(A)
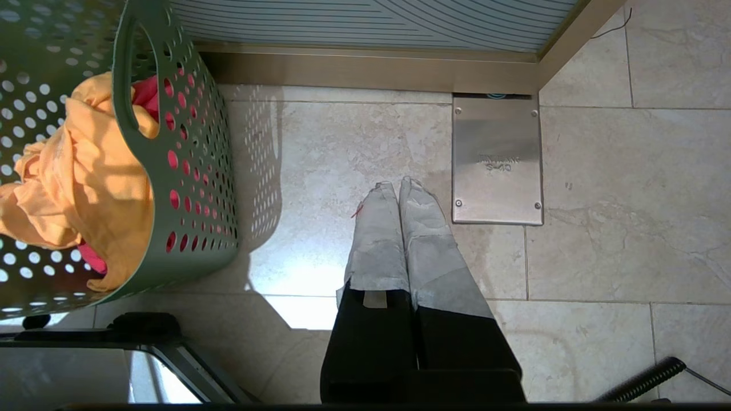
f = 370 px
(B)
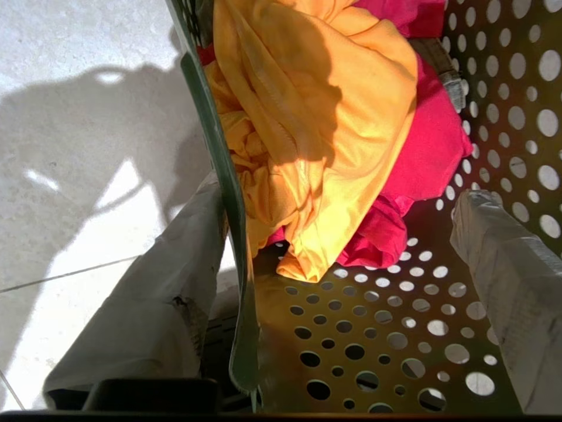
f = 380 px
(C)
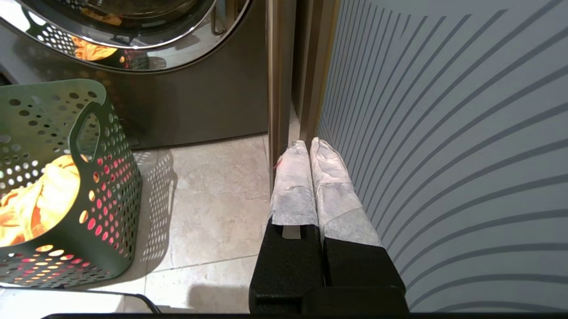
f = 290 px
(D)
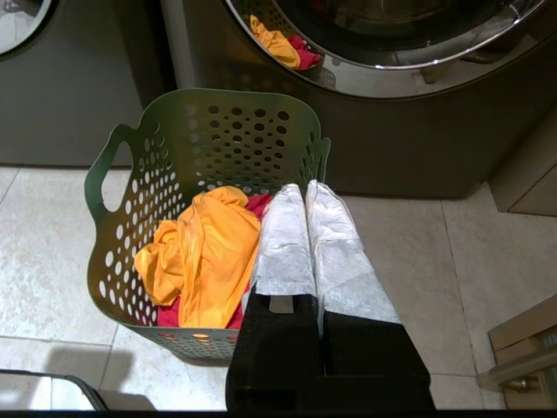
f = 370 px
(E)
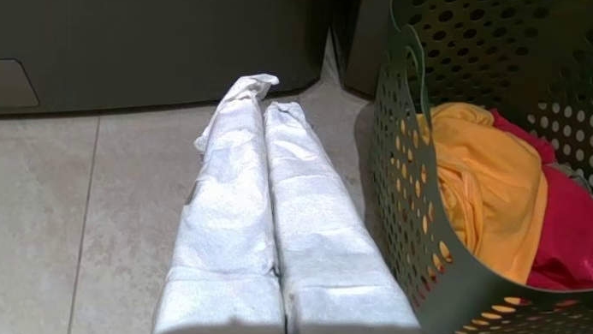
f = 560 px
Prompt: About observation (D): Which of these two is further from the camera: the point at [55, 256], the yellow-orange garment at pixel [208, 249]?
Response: point at [55, 256]

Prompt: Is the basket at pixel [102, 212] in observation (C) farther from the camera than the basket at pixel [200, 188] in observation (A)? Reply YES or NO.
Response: YES

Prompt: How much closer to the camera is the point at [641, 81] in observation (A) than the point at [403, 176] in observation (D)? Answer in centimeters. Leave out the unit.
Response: 17.1

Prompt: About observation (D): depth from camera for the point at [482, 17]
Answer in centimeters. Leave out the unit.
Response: 53.9

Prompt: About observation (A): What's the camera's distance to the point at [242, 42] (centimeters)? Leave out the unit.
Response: 54.0

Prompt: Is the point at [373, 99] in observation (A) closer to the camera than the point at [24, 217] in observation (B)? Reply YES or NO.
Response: NO

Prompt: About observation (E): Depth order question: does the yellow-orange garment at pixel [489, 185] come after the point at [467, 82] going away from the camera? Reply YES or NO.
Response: NO

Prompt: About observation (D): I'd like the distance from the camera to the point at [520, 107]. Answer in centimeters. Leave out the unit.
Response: 65.0

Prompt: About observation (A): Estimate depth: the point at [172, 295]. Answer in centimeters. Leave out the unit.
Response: 60.6

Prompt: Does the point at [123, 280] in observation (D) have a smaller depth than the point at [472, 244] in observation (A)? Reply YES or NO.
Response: YES

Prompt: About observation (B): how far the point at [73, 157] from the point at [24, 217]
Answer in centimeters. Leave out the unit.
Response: 8.8

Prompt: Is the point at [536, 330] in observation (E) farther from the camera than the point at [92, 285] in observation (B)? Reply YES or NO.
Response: YES

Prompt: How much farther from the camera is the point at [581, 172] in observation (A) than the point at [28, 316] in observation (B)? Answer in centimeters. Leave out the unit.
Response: 14.8

